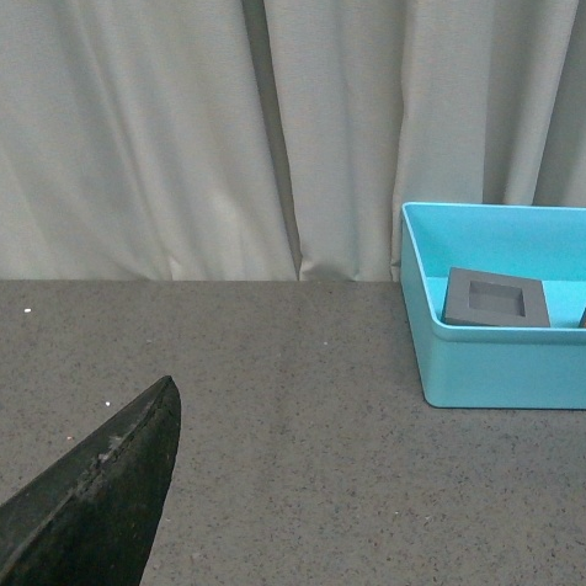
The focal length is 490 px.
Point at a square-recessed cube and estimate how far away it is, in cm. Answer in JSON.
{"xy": [479, 297], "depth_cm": 47.3}
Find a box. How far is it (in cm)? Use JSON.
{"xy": [479, 376], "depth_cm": 42.1}
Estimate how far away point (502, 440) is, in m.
0.42
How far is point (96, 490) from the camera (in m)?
0.07
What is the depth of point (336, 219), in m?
0.57
